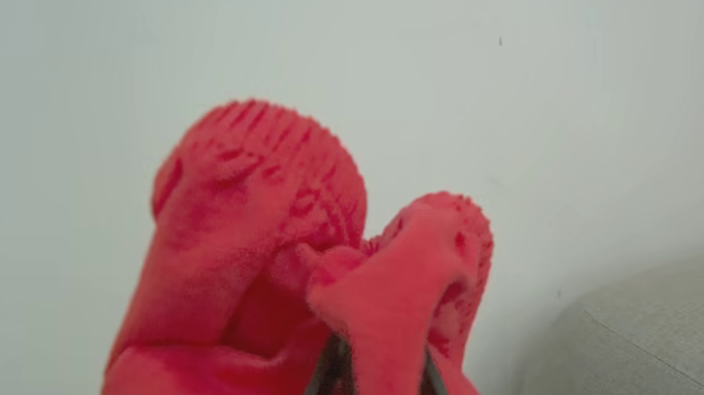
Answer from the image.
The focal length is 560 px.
**Question:** Distance of point (89, 373) from the lens? (Unit: inches)
**Answer:** About 21.7 in.

**Question:** Find which of point (103, 303) and point (693, 86) lies farther from the camera.
**Answer:** Point (693, 86).

**Question:** Tell me the distance between point (693, 86) and point (535, 50). (Unit: inches)
**Answer:** About 11.5 in.

**Question:** Point (535, 50) or point (644, 168): which one is nearer the camera?
**Answer:** Point (535, 50).

**Question:** Under 18 in from the camera, point (522, 137)? True or false?
**Answer:** False.

**Question:** Compute the depth of point (160, 24) in camera coordinates. (Unit: inches)
**Answer:** About 19.9 in.

**Question:** From point (522, 137), how far is point (644, 168)? (Unit: inches)
**Answer:** About 9.3 in.

**Question:** Now find how far point (160, 24) is from point (89, 373). (Unit: inches)
**Answer:** About 13.5 in.

